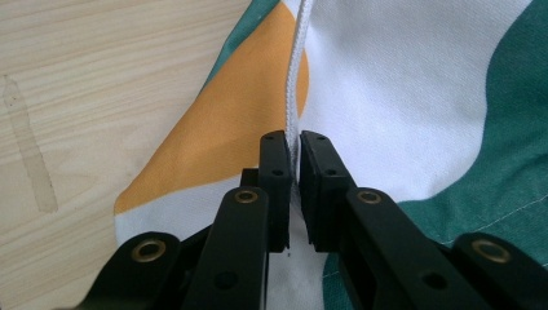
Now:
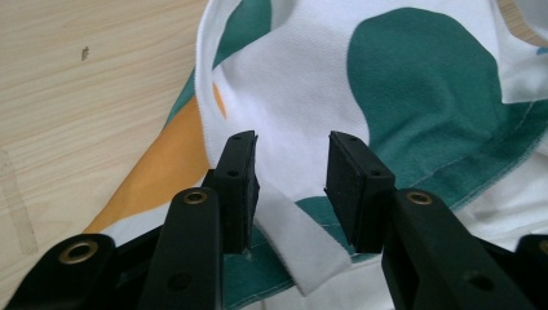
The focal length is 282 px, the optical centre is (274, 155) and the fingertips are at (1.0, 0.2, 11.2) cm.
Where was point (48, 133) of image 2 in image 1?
[66, 64]
